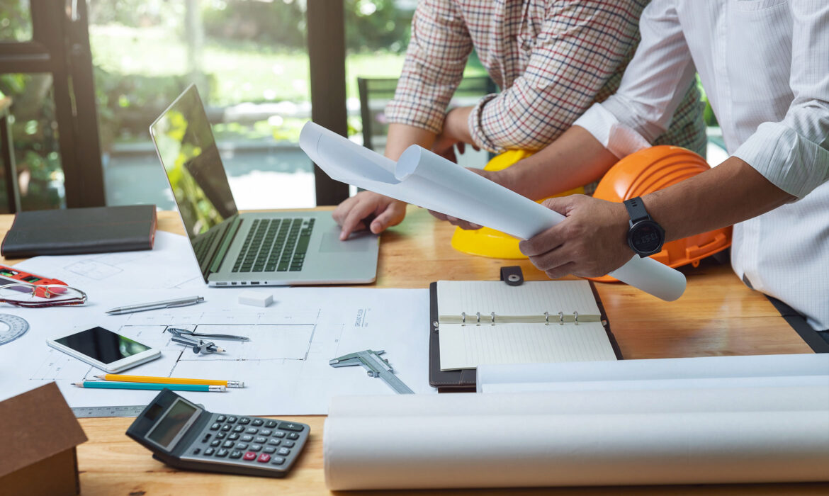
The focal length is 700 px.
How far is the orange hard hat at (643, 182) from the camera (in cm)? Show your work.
Edges: (628, 154), (722, 250)
True span across the view ≈ 21.2 cm
Apparent span = sqrt((722 - 628)^2 + (250 - 154)^2) = 134 px
Distance = focal length * true span / apparent span = 700 * 21.2 / 134 = 110.7 cm
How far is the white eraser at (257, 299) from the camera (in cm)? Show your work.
Edges: (237, 298), (273, 300)
True span across the view ≈ 5.2 cm
Apparent span = sqrt((273 - 237)^2 + (300 - 298)^2) = 36 px
Distance = focal length * true span / apparent span = 700 * 5.2 / 36 = 101.1 cm
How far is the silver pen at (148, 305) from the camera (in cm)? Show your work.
Edges: (105, 313), (204, 299)
True span across the view ≈ 14.5 cm
Apparent span = sqrt((204 - 105)^2 + (313 - 299)^2) = 100 px
Distance = focal length * true span / apparent span = 700 * 14.5 / 100 = 101.5 cm
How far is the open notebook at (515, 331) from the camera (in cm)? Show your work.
Edges: (436, 326), (601, 316)
True span across the view ≈ 21.8 cm
Apparent span = sqrt((601 - 436)^2 + (326 - 316)^2) = 165 px
Distance = focal length * true span / apparent span = 700 * 21.8 / 165 = 92.5 cm
